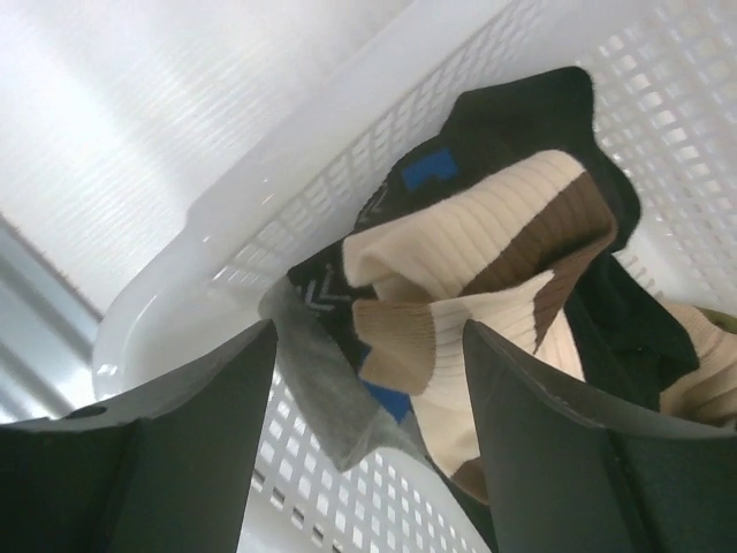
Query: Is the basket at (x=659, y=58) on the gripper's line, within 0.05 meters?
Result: no
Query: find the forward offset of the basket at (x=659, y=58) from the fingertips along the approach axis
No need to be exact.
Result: approx. 0.11 meters
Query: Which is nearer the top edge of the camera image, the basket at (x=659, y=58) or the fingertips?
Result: the basket at (x=659, y=58)
